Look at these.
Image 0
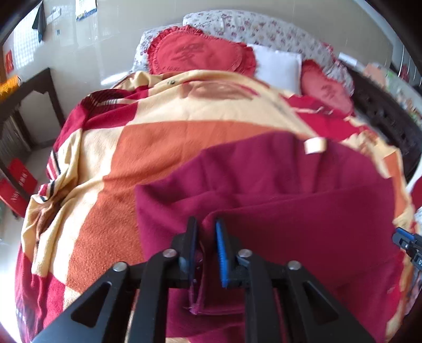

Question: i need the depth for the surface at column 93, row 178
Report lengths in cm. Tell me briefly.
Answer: Somewhere near 17.1 cm.

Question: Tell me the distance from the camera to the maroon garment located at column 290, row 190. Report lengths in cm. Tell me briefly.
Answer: Somewhere near 16.2 cm.

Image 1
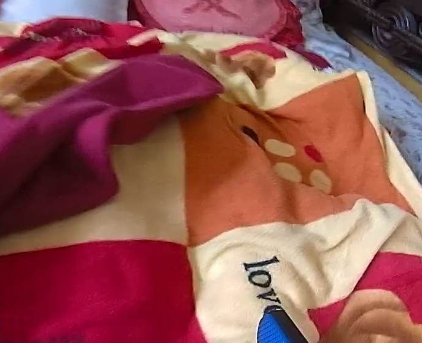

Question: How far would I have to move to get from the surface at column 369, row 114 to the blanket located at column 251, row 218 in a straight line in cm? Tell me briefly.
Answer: Close to 26.2 cm.

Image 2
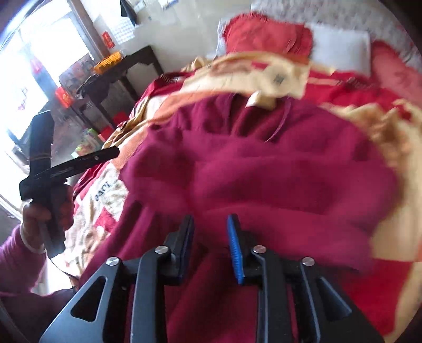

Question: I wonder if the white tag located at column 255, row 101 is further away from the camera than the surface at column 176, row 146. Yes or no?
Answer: no

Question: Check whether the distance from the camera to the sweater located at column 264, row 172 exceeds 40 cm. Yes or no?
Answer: no

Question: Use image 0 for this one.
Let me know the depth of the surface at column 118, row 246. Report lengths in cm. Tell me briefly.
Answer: It's roughly 13.3 cm from the lens.

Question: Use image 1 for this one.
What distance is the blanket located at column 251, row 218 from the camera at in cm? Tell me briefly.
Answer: The depth is 29.0 cm.

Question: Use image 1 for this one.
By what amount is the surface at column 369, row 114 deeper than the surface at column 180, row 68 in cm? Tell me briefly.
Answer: I'd say 6.4 cm.

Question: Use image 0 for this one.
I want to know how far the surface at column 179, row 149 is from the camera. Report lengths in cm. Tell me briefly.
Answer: 18.5 cm, roughly.

